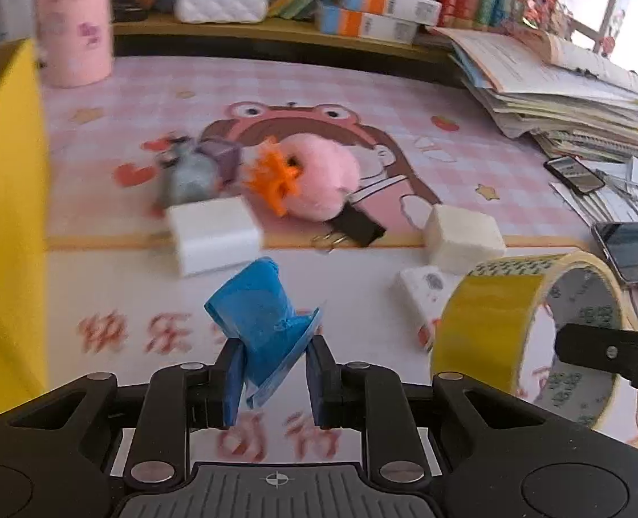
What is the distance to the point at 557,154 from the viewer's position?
1.614ft

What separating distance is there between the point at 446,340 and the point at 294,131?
30.8 cm

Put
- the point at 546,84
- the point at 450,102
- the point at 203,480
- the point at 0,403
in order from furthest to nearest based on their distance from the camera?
the point at 450,102 → the point at 546,84 → the point at 0,403 → the point at 203,480

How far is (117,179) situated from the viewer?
0.307 metres

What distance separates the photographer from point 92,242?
0.256m

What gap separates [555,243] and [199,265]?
0.317m

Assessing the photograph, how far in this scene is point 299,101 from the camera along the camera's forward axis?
18.05 inches

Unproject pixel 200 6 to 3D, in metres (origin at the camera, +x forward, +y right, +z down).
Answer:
(0.482, -0.152, -0.339)

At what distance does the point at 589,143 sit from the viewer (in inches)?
19.05

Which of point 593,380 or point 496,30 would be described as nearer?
point 593,380

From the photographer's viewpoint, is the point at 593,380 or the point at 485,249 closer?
the point at 593,380

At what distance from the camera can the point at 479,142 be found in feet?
1.560

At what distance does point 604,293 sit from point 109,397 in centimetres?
19.1

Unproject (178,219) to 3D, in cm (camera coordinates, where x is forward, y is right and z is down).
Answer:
(24.9, -8.5, -2.4)

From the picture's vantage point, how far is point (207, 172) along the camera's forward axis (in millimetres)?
278

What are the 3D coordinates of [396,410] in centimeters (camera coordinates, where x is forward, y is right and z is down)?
(8.1, 1.6, 3.0)

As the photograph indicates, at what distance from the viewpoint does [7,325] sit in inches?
5.31

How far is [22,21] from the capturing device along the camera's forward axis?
422 millimetres

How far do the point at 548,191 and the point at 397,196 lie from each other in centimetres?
20.9

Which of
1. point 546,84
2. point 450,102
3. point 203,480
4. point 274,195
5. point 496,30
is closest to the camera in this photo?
point 203,480

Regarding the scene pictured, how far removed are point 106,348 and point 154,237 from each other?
0.299 feet

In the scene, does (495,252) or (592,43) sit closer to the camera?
(495,252)

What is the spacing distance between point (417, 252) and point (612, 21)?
2.132ft
